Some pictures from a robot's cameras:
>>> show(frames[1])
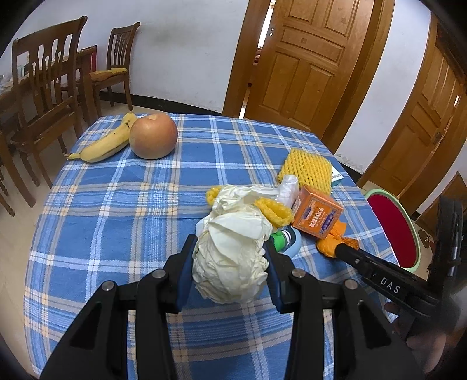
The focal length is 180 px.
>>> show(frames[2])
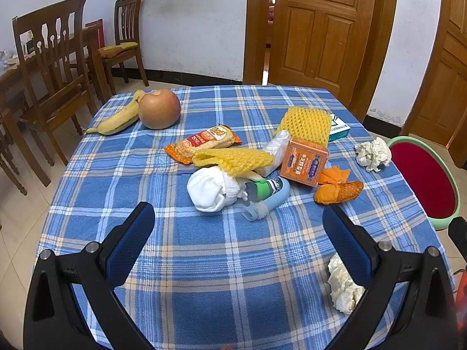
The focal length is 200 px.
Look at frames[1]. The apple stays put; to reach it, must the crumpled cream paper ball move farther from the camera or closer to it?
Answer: Farther.
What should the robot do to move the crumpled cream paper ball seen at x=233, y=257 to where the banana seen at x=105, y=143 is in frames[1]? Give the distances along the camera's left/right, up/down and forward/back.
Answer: Left 18.5 centimeters; up 10.5 centimeters; forward 12.1 centimeters.
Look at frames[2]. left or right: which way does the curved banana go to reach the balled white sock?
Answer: Right.
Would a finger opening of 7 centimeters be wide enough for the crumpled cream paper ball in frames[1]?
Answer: Yep.
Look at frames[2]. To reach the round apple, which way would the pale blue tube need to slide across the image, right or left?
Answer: Left.
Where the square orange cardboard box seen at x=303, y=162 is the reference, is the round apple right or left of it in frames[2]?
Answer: Left.
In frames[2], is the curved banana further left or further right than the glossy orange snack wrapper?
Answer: Left.
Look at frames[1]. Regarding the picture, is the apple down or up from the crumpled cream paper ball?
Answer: Up.
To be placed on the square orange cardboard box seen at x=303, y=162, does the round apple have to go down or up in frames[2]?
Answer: Down.
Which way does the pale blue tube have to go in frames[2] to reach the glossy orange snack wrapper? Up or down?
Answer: Up.
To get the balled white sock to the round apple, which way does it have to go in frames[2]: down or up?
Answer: Up.
